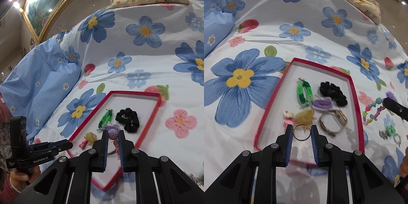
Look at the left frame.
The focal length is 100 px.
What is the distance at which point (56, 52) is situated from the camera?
2.354 ft

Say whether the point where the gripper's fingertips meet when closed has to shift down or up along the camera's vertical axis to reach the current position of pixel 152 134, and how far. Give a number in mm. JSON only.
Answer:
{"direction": "down", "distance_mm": 33}

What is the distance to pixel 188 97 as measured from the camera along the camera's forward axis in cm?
19.3

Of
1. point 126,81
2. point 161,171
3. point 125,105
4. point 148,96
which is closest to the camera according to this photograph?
point 161,171

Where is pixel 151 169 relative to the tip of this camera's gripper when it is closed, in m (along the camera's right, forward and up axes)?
(0.017, -0.079, -0.001)

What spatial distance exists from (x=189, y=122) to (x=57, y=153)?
31.4 cm

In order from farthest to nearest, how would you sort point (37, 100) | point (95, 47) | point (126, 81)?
point (37, 100) > point (95, 47) > point (126, 81)

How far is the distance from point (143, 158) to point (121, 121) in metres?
0.21

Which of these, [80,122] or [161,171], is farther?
[80,122]

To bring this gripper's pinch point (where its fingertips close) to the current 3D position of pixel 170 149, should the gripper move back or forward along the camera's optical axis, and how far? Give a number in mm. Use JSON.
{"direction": "forward", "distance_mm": 19}

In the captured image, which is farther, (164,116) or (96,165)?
(164,116)

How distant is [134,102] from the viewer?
0.32 m

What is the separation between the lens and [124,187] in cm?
13.1

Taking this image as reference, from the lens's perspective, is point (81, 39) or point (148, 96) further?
point (81, 39)

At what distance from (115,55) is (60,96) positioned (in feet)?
1.46

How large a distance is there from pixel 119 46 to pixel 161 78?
0.924ft

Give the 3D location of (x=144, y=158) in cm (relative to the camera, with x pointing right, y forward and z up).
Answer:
(3.2, 6.0, -4.3)

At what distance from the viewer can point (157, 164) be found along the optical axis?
5.4 centimetres

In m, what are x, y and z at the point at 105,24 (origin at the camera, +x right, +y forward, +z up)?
(0.006, 0.392, 0.410)

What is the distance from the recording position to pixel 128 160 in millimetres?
65

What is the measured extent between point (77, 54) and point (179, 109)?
27.89 inches

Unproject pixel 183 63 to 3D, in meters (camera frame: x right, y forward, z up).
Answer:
(0.332, 0.270, 0.169)

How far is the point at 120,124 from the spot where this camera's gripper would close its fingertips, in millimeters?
157

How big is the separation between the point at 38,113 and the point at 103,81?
1.557 feet

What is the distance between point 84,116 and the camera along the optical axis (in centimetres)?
39.9

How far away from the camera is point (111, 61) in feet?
1.73

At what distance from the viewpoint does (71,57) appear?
0.70m
